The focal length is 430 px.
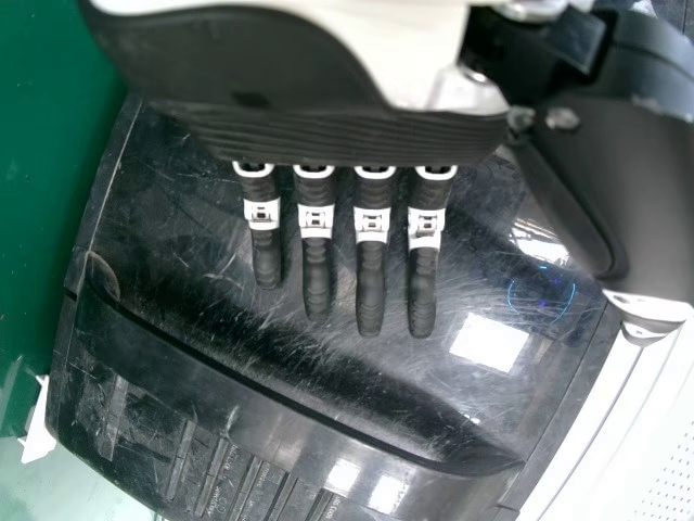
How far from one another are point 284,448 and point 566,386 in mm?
114

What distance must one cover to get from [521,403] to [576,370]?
0.087 ft

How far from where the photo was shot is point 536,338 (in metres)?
0.16

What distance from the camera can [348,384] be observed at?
0.17 m

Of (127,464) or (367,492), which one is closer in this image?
(367,492)

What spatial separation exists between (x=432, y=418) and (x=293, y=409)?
0.06 m

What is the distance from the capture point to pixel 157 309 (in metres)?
0.18

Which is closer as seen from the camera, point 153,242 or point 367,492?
point 367,492

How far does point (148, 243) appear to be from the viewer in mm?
178

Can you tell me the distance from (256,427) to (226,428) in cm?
1.2

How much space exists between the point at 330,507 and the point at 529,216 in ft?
0.50

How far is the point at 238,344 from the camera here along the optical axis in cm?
17.1

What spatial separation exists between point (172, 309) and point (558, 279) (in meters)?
0.16

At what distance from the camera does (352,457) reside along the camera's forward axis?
0.13 meters

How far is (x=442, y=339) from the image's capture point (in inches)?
6.36

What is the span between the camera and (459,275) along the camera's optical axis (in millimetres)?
160

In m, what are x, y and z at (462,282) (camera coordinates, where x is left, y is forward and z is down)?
(-0.041, 0.160, 0.012)

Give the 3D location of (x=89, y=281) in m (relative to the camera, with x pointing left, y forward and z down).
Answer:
(0.109, 0.154, 0.012)

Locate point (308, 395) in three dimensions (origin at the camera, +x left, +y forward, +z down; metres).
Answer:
(0.019, 0.167, 0.059)

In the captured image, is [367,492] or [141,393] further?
[141,393]

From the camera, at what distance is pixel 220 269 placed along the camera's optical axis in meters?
0.17
